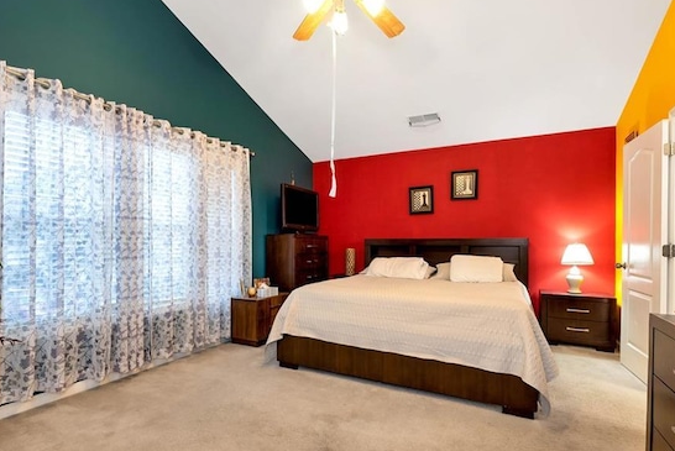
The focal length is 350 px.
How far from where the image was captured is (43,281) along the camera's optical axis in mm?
2348

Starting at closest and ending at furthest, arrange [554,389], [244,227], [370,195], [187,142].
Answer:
[554,389] < [187,142] < [244,227] < [370,195]

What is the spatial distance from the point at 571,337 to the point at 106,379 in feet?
14.6

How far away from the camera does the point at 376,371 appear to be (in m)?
2.76

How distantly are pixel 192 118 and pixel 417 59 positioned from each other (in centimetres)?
236

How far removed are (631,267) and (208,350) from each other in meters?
4.07

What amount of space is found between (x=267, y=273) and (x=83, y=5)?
3.17 m

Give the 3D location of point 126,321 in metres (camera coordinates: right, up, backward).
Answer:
(-1.72, -0.79, -2.81)

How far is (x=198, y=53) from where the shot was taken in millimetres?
3820

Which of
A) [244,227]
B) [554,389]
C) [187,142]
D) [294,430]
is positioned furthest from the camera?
[244,227]

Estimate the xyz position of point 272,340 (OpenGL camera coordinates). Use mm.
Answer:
(-584, -1031, -3104)

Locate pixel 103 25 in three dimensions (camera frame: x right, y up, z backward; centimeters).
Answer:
(-190, 162, -289)

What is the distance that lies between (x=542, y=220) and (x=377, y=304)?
278 centimetres

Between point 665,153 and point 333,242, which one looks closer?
point 665,153

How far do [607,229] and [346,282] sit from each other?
3045mm

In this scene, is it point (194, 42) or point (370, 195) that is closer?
point (194, 42)

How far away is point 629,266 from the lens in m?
3.21

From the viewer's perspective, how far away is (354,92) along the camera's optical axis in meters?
4.18

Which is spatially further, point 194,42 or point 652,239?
point 194,42

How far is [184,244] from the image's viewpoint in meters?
3.44

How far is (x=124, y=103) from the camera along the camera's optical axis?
9.92 ft

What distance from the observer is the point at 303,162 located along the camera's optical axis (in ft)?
18.1

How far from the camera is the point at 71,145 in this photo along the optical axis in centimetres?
254
